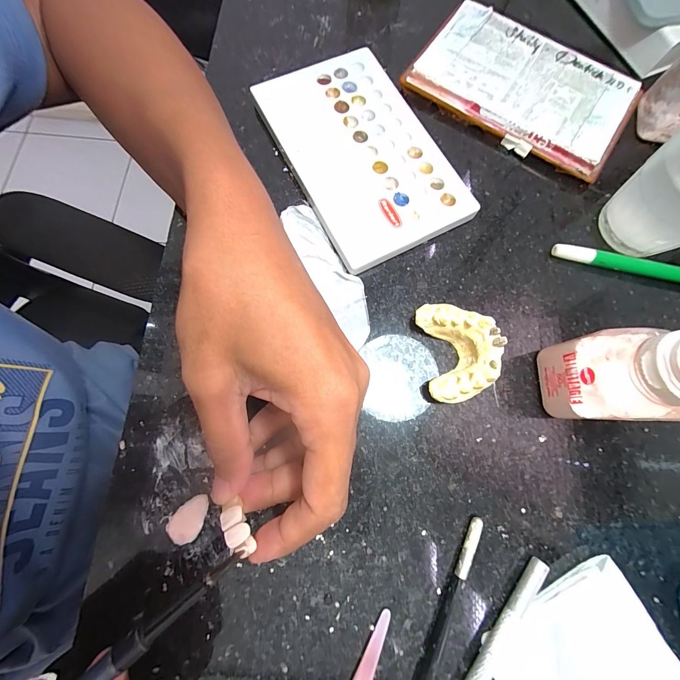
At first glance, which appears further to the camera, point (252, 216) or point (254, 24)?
point (254, 24)

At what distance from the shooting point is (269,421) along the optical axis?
0.158 meters

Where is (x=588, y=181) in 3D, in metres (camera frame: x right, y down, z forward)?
(0.171, -0.108, 0.209)

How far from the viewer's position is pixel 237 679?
0.143 m

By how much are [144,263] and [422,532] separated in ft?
1.222

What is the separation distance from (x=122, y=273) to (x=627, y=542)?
467 millimetres

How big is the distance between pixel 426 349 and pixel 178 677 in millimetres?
203

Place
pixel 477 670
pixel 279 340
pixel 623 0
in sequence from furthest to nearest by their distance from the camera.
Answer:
1. pixel 623 0
2. pixel 477 670
3. pixel 279 340

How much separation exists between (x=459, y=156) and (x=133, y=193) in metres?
1.572

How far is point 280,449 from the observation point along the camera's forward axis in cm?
15.7

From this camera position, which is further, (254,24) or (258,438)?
(254,24)

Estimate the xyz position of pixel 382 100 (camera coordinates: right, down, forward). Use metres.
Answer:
(0.029, -0.166, 0.211)

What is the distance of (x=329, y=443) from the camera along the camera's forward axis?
0.112 m

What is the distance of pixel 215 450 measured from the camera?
0.419 ft

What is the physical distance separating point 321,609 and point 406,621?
4.3 cm

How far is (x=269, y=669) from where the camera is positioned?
144 mm

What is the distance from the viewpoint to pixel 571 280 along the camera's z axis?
196mm

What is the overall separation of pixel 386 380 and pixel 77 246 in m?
0.367

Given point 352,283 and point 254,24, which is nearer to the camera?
point 352,283

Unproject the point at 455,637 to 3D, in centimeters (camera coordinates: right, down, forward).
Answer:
(5.6, 14.6, 14.9)

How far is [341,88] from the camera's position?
0.213 metres

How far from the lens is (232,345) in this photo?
11.4 centimetres

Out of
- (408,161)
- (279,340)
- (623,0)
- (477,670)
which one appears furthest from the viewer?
(623,0)
